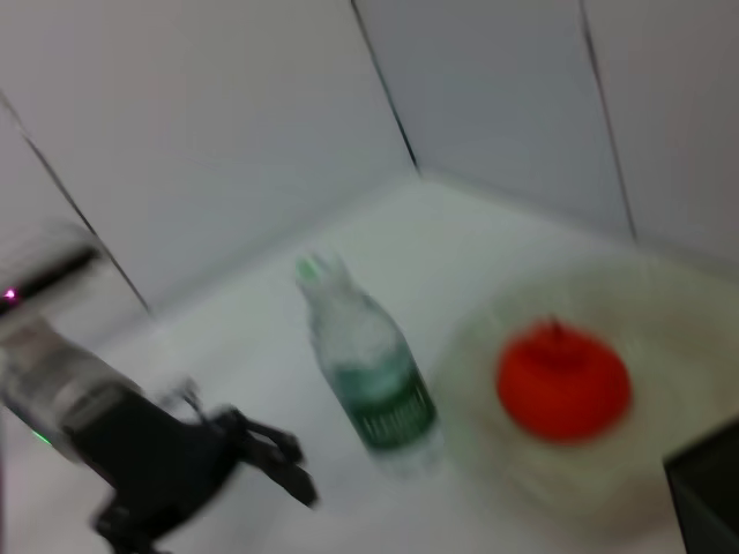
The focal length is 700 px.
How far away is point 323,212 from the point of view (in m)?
0.875

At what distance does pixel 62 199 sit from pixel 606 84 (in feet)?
1.962

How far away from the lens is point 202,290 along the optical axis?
2.710 ft

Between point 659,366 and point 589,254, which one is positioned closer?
point 659,366

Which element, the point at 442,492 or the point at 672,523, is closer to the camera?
the point at 672,523

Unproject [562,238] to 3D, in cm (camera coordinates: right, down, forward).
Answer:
(16.9, -3.7, 63.9)

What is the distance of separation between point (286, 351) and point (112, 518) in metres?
0.319

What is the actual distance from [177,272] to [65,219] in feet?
0.480

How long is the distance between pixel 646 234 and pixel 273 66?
1.588 ft

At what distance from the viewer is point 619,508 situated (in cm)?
40.2

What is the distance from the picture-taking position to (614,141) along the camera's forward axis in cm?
57.5

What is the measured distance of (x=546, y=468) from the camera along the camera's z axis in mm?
441

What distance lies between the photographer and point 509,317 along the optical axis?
56.9 centimetres

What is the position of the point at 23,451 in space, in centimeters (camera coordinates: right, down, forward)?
(-34.5, 16.9, 68.9)

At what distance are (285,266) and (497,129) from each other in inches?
10.91

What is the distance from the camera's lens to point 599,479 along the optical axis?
0.421 metres

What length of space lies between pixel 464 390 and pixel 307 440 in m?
0.130

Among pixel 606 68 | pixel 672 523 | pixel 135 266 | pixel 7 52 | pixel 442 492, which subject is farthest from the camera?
pixel 135 266

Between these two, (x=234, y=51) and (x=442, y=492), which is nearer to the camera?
(x=442, y=492)

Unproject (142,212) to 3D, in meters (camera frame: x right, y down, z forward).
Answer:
(-0.283, -0.080, 0.848)

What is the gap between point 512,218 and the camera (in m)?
0.700

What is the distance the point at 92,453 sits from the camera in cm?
37.7

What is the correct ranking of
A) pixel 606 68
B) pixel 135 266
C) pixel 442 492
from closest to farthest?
pixel 442 492 < pixel 606 68 < pixel 135 266
